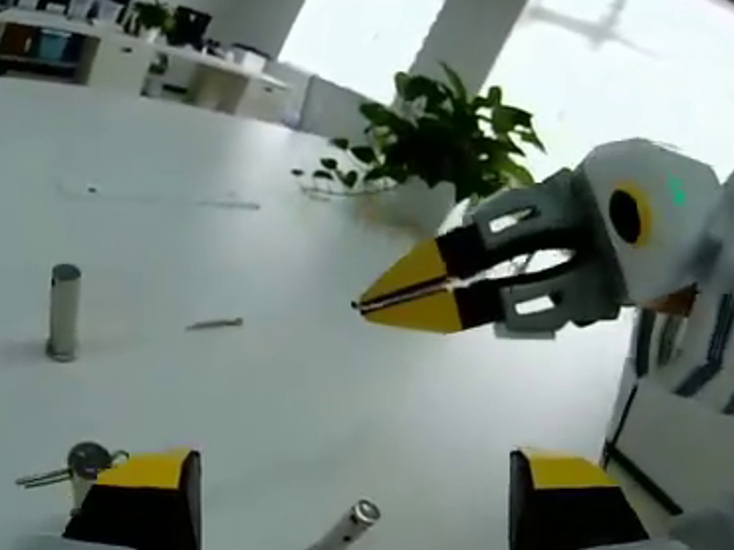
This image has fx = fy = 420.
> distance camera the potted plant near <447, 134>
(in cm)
Maybe 83.8 cm.
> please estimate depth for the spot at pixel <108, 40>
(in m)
Roughly 2.012 m from the viewpoint.
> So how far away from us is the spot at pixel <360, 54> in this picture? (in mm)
It's roughly 3306 mm from the lens.
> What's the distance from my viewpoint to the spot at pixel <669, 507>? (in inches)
The depth is 60.6 in.
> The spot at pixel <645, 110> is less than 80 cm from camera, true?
no
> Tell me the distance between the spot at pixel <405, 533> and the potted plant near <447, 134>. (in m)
It's about 0.771 m.
